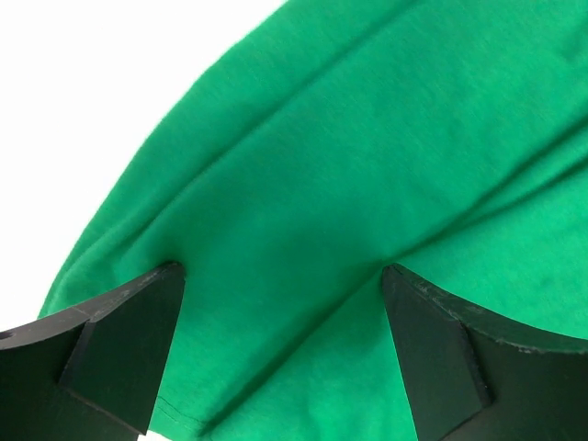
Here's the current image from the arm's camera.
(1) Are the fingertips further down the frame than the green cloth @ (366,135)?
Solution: yes
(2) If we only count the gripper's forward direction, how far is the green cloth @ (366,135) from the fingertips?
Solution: 26 mm
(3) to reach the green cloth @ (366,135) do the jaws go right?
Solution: yes
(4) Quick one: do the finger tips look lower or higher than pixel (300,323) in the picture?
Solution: higher
